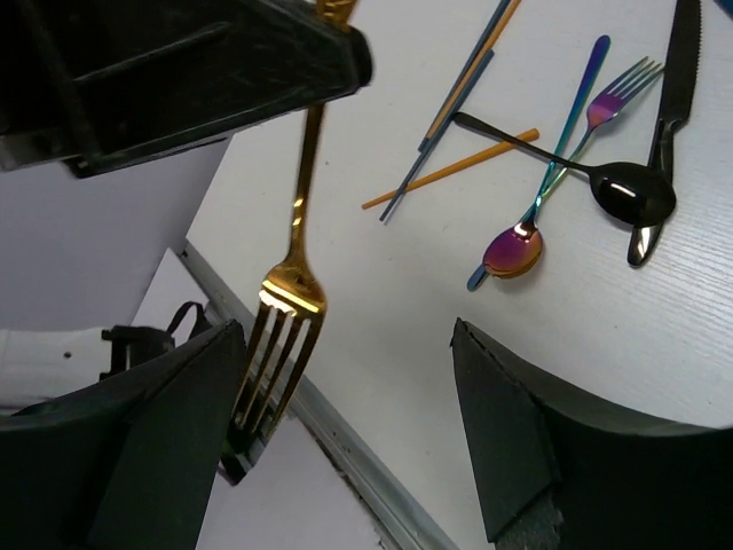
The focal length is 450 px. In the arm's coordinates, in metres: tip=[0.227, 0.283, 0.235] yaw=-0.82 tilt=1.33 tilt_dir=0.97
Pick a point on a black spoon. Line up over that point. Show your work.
Black spoon: at (632, 191)
Where the gripper would land: (564, 393)
Gap right in the image ≈ 0.068 m
Gap up in the image ≈ 0.123 m
Image right, in the arm's axes = (cos(yaw), sin(yaw)) = (cos(-0.82), sin(-0.82)) = (0.682, -0.731)
Image up, in the arm's axes = (-sin(yaw), cos(yaw)) = (0.731, 0.682)
Move = gap right * image right + gap up * image up = 0.068 * (0.682, -0.731) + 0.123 * (0.731, 0.682) = (0.136, 0.034) m
New position = tip + move = (0.227, 0.283) + (0.136, 0.034) = (0.363, 0.317) m
Length of the move = sqrt(0.136^2 + 0.034^2) = 0.140 m
Lined up before the move (within 0.02 m)? 0.140 >= 0.02, so no
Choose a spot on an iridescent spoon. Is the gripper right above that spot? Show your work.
Iridescent spoon: at (512, 252)
Where the gripper would land: (564, 393)
Gap right in the image ≈ -0.013 m
Gap up in the image ≈ 0.098 m
Image right, in the arm's axes = (cos(yaw), sin(yaw)) = (cos(-0.82), sin(-0.82)) = (0.682, -0.731)
Image up, in the arm's axes = (-sin(yaw), cos(yaw)) = (0.731, 0.682)
Move = gap right * image right + gap up * image up = -0.013 * (0.682, -0.731) + 0.098 * (0.731, 0.682) = (0.063, 0.076) m
New position = tip + move = (0.227, 0.283) + (0.063, 0.076) = (0.290, 0.359) m
Length of the move = sqrt(0.063^2 + 0.076^2) = 0.099 m
Lined up (within 0.02 m)? 0.099 >= 0.02, so no
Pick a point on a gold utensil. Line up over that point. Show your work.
Gold utensil: at (291, 292)
Where the gripper would land: (564, 393)
Gap right in the image ≈ -0.017 m
Gap up in the image ≈ 0.014 m
Image right, in the arm's axes = (cos(yaw), sin(yaw)) = (cos(-0.82), sin(-0.82)) = (0.682, -0.731)
Image up, in the arm's axes = (-sin(yaw), cos(yaw)) = (0.731, 0.682)
Move = gap right * image right + gap up * image up = -0.017 * (0.682, -0.731) + 0.014 * (0.731, 0.682) = (-0.001, 0.022) m
New position = tip + move = (0.227, 0.283) + (-0.001, 0.022) = (0.226, 0.305) m
Length of the move = sqrt((-0.001)^2 + 0.022^2) = 0.022 m
Lined up before the move (within 0.02 m)? 0.022 >= 0.02, so no
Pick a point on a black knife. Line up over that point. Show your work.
Black knife: at (683, 52)
Where the gripper would land: (564, 393)
Gap right in the image ≈ 0.114 m
Gap up in the image ≈ 0.219 m
Image right, in the arm's axes = (cos(yaw), sin(yaw)) = (cos(-0.82), sin(-0.82)) = (0.682, -0.731)
Image up, in the arm's axes = (-sin(yaw), cos(yaw)) = (0.731, 0.682)
Move = gap right * image right + gap up * image up = 0.114 * (0.682, -0.731) + 0.219 * (0.731, 0.682) = (0.238, 0.066) m
New position = tip + move = (0.227, 0.283) + (0.238, 0.066) = (0.465, 0.349) m
Length of the move = sqrt(0.238^2 + 0.066^2) = 0.247 m
Lined up before the move (within 0.02 m)? 0.247 >= 0.02, so no
